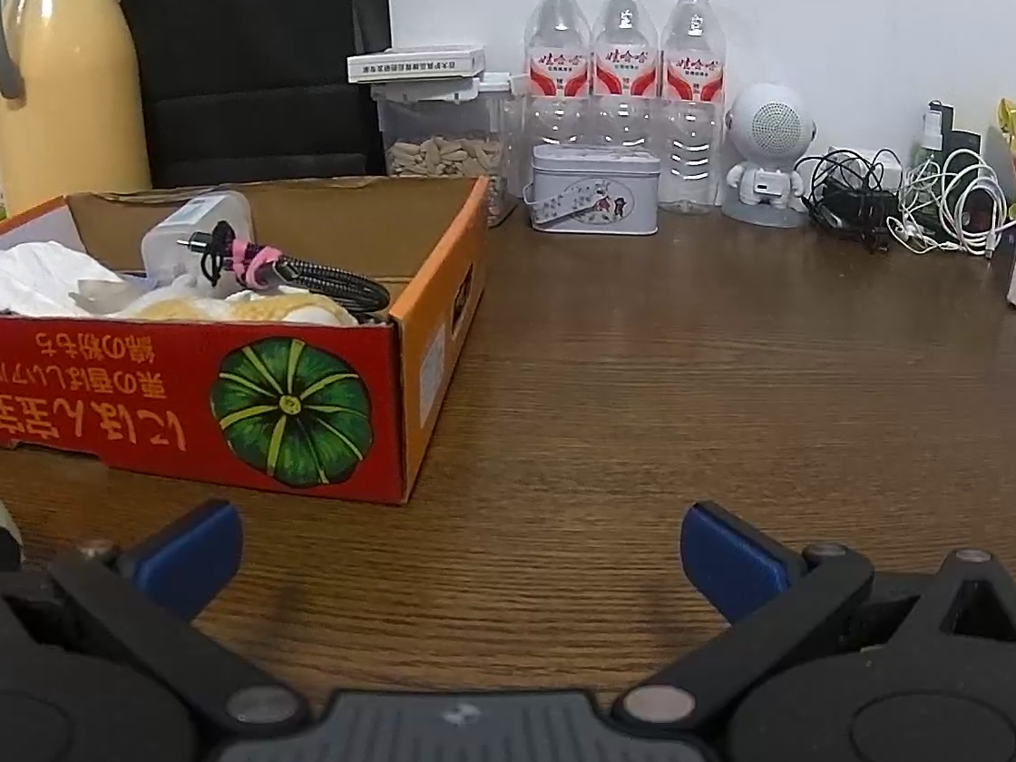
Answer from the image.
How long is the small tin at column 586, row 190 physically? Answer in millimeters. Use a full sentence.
From one end to the other, the small tin at column 586, row 190 is roughly 105 millimeters.
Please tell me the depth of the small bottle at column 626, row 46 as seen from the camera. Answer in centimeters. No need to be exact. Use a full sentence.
The camera sees the small bottle at column 626, row 46 at a depth of 56 centimeters.
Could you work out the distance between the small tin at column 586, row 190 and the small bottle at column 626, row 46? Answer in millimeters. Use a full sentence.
The distance of the small tin at column 586, row 190 from the small bottle at column 626, row 46 is about 157 millimeters.
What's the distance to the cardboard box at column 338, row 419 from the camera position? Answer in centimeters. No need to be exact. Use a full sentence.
Measured from the camera, the cardboard box at column 338, row 419 is 22 centimeters away.
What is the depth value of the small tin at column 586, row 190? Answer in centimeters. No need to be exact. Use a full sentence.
Along the camera's viewing axis, the small tin at column 586, row 190 is 52 centimeters out.
